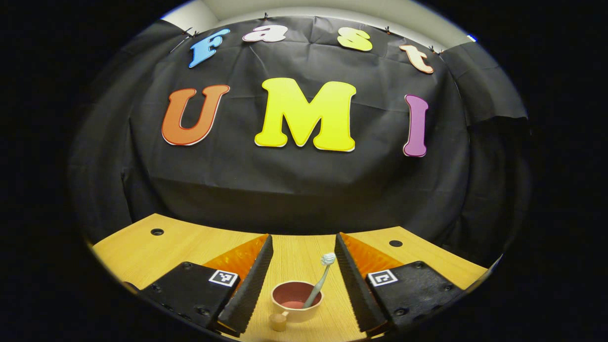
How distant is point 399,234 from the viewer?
49.2cm

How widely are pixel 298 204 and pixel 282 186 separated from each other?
8.8cm

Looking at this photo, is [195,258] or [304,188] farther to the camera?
[304,188]

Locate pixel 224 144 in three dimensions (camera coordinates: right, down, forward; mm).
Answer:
(-261, -99, 464)

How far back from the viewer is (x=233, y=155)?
470 mm

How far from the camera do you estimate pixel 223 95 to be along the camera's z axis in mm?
457

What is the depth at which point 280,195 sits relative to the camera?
49.2 cm

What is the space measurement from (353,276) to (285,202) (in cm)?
45.1

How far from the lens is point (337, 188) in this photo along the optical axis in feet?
1.69

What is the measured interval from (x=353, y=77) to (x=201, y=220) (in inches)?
33.46

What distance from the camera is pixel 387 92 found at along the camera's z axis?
509mm

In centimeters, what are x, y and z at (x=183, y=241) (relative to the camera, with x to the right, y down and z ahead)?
(-36.1, 23.7, 32.2)

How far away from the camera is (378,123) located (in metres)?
0.52

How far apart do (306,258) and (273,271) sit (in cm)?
10.3

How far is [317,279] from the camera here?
0.27m

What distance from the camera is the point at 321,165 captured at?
50.2 cm

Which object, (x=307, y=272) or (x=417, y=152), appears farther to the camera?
(x=417, y=152)

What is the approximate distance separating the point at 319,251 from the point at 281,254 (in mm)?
110

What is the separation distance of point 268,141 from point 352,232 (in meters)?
0.49

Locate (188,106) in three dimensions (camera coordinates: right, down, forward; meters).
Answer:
(-0.443, -0.282, 0.432)

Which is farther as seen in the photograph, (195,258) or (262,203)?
(262,203)
